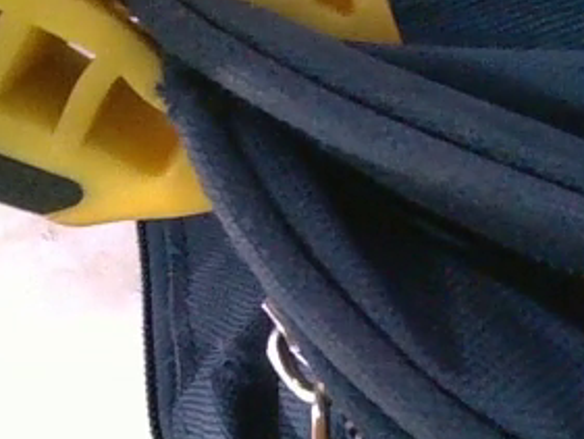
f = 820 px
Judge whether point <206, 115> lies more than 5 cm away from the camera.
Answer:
yes
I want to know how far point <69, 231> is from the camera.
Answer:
approximately 24.9 cm
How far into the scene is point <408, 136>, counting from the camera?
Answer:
approximately 7.7 cm
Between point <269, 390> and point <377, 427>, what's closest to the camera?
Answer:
point <377, 427>
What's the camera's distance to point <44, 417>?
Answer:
approximately 23.0 cm
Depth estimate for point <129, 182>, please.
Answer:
approximately 10.0 cm
